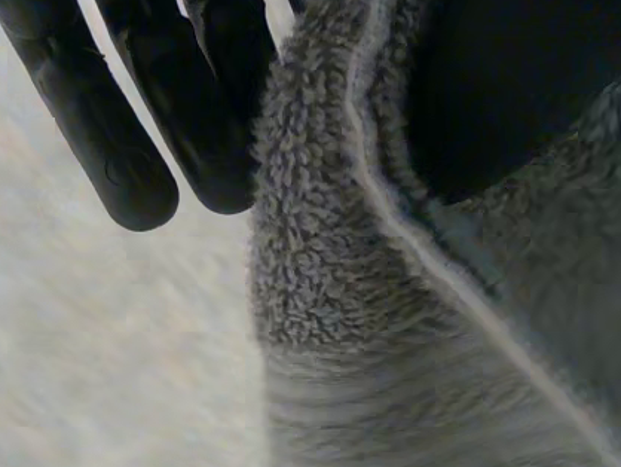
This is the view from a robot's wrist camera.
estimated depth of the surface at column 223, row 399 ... 61.9 cm
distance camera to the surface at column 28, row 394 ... 58.0 cm
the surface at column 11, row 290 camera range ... 57.4 cm
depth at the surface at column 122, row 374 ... 59.8 cm
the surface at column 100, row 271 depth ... 59.0 cm
